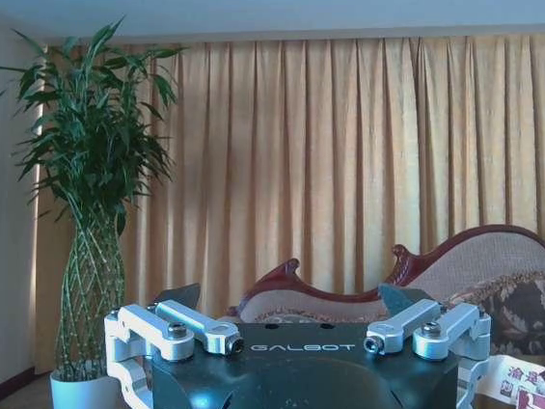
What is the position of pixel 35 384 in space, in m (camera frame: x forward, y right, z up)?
(2.499, -1.574, -1.194)

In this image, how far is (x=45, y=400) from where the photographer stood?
2289 millimetres

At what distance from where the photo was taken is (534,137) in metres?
2.497

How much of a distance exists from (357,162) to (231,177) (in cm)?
85.6

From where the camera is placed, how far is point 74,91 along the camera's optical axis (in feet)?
6.099

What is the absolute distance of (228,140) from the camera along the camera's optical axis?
261.8 cm

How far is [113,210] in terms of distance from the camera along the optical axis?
6.415 feet

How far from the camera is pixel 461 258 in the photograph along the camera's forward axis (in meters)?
1.922

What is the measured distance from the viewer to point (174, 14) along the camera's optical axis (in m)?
2.170

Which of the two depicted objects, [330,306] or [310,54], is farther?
[310,54]

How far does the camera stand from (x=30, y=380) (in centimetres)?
254.0

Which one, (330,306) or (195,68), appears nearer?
(330,306)

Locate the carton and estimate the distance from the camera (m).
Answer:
[526,395], 0.500 m

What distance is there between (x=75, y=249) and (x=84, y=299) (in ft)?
0.825

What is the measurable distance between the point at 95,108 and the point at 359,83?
167.4 centimetres

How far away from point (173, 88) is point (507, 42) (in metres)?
2.312

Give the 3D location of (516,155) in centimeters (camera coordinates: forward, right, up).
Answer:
(250.8, 162.3, 32.4)

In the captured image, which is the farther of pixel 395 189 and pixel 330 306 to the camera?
pixel 395 189
